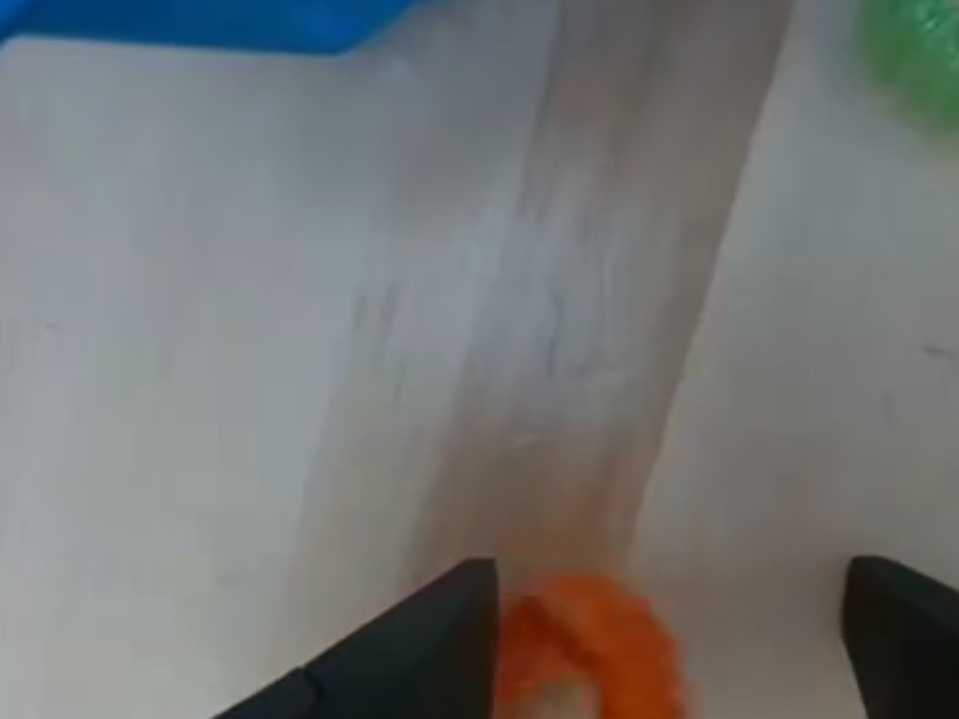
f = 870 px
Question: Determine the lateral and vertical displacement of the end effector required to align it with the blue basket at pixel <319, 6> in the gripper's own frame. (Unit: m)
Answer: Left by 0.041 metres, up by 0.068 metres.

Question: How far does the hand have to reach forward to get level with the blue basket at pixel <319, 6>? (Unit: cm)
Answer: 0.7 centimetres.

